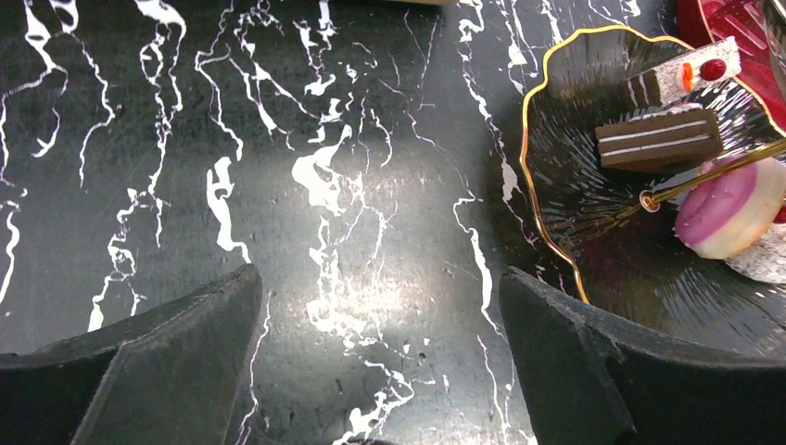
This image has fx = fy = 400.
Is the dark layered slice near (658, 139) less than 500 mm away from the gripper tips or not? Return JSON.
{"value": true}

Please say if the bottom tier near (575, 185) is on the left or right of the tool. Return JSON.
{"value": "right"}

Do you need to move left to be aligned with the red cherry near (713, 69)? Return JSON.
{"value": false}

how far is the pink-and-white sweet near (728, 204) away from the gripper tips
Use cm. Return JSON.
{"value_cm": 22.2}

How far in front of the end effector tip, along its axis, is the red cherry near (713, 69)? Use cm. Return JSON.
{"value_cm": 16.2}

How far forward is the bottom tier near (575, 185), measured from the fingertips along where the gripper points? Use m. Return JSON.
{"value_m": 0.106}

